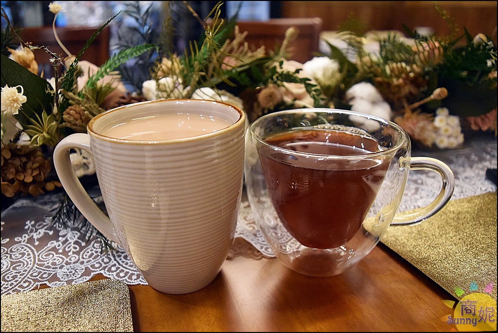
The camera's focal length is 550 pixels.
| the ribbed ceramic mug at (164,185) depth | 28.3 centimetres |
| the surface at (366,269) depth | 34.6 centimetres |
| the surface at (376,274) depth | 34.0 centimetres |
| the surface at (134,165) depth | 28.0 centimetres |
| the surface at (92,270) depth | 34.9 centimetres |
